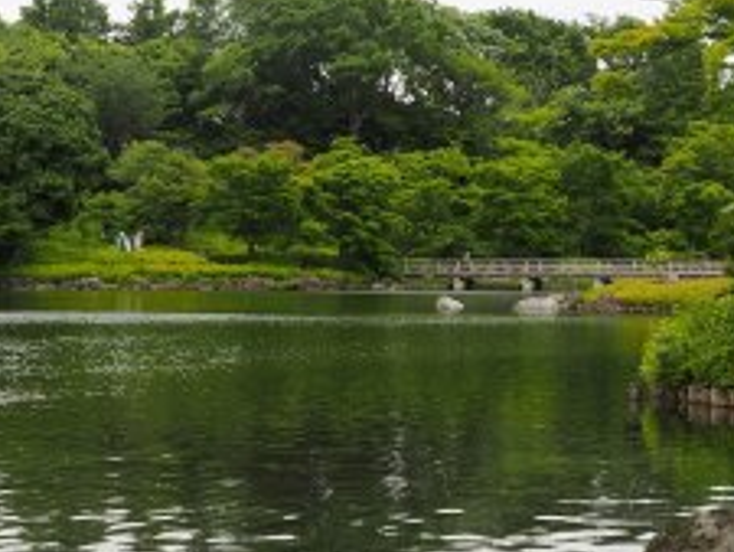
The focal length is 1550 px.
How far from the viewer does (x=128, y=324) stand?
58775mm

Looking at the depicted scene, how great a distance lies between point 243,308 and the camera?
7266 centimetres

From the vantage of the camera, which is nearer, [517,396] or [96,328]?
[517,396]

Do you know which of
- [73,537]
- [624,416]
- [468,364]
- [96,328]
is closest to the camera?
[73,537]

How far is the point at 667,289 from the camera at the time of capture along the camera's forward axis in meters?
74.7

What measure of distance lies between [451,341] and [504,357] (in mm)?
6443

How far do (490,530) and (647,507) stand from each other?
111 inches

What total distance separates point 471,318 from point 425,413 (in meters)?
35.2

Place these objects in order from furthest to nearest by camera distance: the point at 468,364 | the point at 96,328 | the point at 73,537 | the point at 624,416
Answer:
1. the point at 96,328
2. the point at 468,364
3. the point at 624,416
4. the point at 73,537

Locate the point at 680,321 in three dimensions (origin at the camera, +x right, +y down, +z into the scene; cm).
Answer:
(679, 98, 3548)

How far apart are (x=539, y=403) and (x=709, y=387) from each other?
346cm

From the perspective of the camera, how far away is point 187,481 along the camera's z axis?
22.9 m

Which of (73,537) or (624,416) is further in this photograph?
(624,416)

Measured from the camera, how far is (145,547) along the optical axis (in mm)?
18208

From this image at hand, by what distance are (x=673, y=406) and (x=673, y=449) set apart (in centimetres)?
663

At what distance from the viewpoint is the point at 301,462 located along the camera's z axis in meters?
24.9

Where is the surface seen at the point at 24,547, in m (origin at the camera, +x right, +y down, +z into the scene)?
(-4.02, 3.19, 17.97)

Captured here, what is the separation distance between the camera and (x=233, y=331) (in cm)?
5540

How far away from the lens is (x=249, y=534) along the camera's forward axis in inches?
754

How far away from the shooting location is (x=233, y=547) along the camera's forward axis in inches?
724

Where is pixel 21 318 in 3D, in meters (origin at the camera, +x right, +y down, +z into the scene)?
(-14.23, 1.78, 62.86)

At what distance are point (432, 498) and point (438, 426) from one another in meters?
7.66
